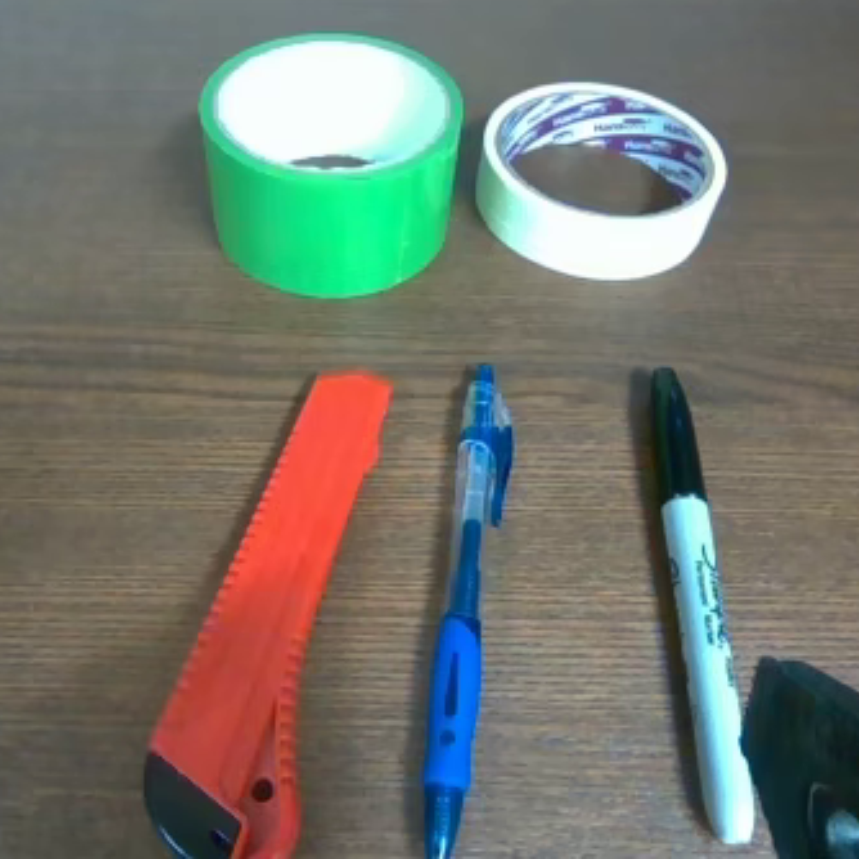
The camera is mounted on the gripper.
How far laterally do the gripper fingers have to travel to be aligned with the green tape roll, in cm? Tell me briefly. Maybe 1.2cm left.
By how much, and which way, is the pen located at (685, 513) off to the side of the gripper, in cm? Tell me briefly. Close to 9.0cm right.
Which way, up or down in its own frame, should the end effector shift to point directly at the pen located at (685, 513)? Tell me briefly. Move down.
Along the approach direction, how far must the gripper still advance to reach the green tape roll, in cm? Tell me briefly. That'd be 27.2cm.
